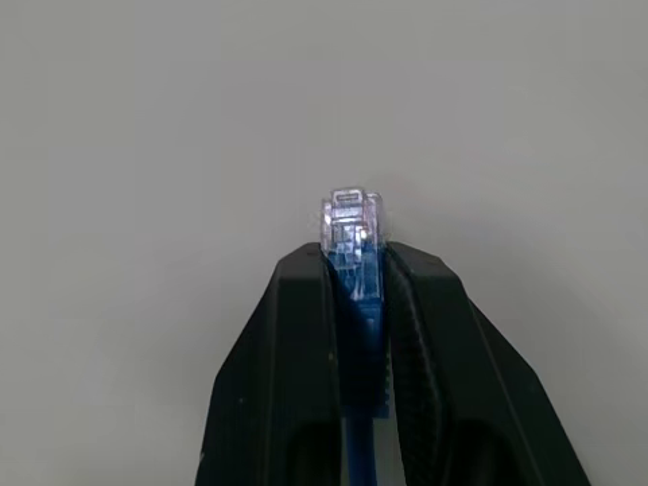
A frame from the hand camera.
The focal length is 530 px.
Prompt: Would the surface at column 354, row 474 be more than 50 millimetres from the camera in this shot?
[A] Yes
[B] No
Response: A

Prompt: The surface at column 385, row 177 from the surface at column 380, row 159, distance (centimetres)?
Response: 0.4 centimetres.

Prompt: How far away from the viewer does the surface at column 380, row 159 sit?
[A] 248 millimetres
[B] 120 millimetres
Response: B

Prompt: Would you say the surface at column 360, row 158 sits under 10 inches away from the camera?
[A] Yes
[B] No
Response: A

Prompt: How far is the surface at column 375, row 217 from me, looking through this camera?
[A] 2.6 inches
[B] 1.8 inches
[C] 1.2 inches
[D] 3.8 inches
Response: D

